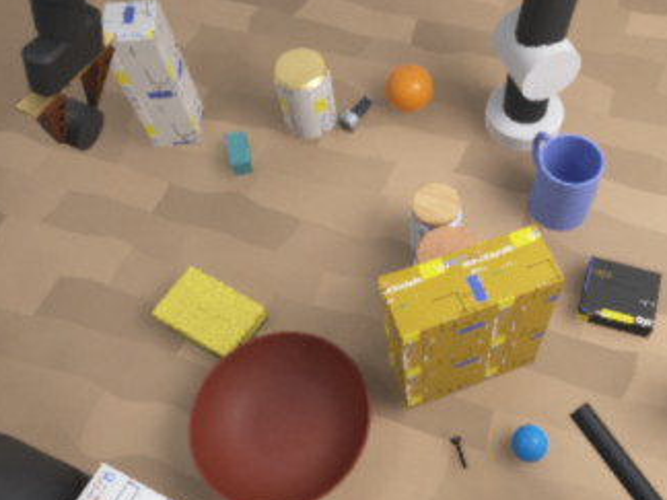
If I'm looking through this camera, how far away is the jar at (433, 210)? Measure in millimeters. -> 796 millimetres
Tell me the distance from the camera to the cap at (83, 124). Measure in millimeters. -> 690 millimetres
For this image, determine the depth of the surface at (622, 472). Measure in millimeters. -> 598 millimetres
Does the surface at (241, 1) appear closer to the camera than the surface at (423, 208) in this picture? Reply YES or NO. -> NO
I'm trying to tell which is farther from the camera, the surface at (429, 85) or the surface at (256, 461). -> the surface at (429, 85)
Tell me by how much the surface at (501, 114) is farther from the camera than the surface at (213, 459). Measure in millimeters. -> 175 millimetres
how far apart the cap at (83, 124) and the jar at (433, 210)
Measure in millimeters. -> 377 millimetres
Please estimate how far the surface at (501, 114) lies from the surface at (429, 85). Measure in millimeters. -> 110 millimetres
